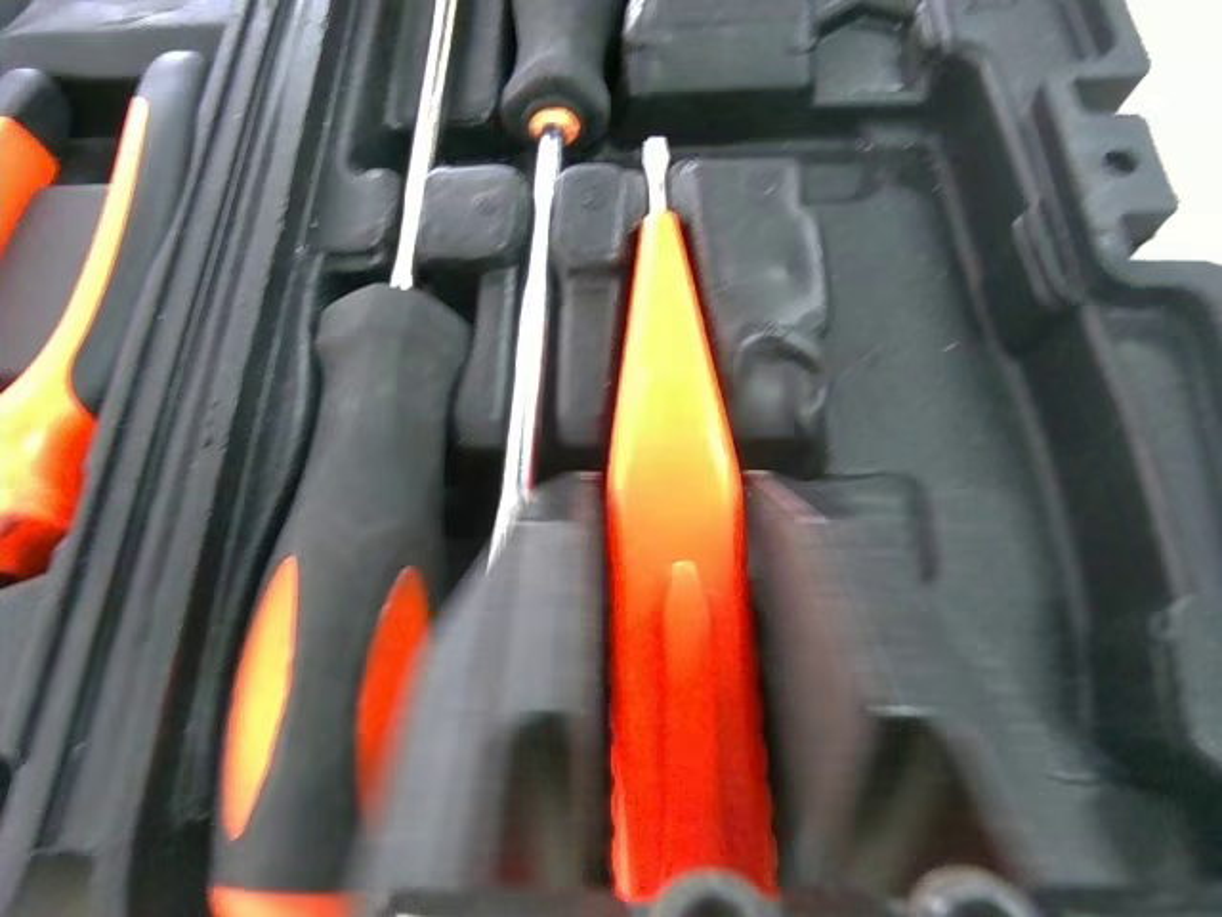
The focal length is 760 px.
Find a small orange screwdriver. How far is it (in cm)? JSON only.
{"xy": [690, 755], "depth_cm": 7.7}
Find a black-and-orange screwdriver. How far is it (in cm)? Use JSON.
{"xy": [340, 616], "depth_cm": 9.4}
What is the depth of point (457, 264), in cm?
12.2
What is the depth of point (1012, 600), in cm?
10.8
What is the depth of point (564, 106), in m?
0.135
